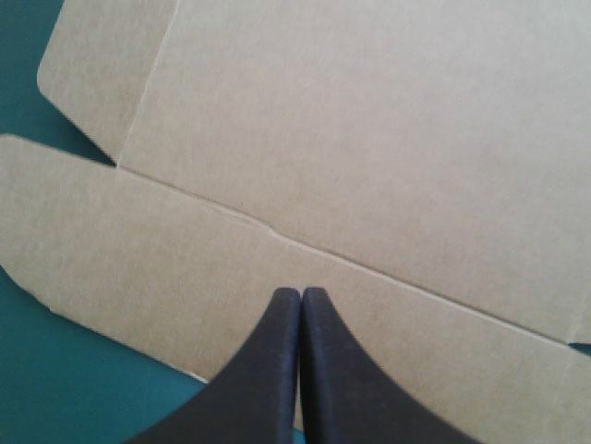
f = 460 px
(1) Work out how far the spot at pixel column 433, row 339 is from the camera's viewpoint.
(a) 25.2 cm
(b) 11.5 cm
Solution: (a)
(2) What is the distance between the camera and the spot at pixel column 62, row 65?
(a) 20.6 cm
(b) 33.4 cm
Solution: (b)
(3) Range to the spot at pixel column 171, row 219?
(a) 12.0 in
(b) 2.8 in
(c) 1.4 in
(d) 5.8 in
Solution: (a)
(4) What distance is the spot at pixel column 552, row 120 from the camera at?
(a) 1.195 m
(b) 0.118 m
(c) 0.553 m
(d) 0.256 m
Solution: (d)
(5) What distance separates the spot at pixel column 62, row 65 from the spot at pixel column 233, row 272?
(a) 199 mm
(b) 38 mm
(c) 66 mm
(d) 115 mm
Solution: (a)
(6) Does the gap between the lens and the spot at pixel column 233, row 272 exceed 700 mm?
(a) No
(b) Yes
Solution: (a)
